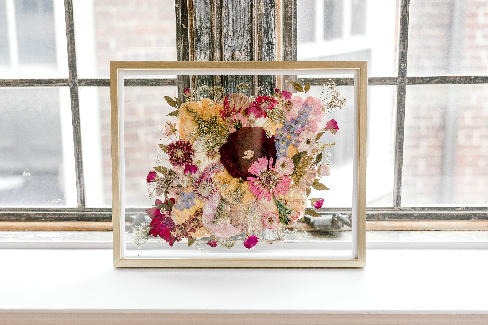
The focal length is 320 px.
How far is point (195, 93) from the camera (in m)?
0.505
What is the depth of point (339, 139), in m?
0.513
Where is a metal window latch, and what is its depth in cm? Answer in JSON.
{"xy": [329, 221], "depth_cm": 51.7}
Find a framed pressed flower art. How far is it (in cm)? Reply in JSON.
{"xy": [237, 164], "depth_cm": 48.4}
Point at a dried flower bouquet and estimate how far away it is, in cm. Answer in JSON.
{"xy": [240, 162], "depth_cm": 48.4}
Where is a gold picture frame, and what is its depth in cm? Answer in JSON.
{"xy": [249, 70], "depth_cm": 50.6}
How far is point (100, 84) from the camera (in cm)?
61.7
